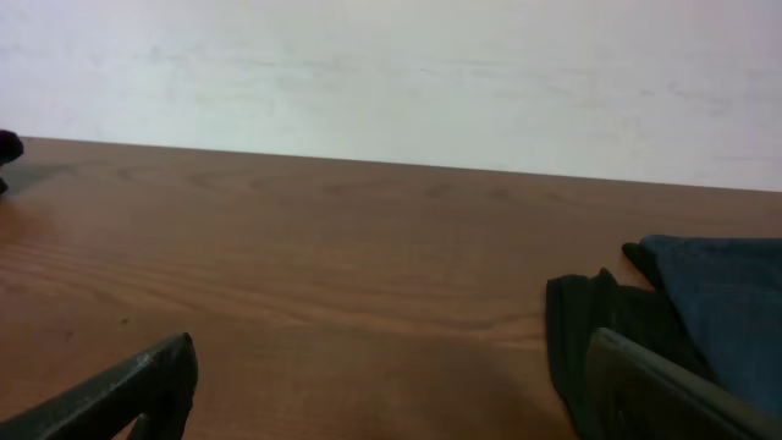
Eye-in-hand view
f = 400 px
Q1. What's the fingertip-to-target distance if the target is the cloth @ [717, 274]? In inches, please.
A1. approximately 15.3 inches

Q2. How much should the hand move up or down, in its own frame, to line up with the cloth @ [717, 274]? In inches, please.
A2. down 4.7 inches

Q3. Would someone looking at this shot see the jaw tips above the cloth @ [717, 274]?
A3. no

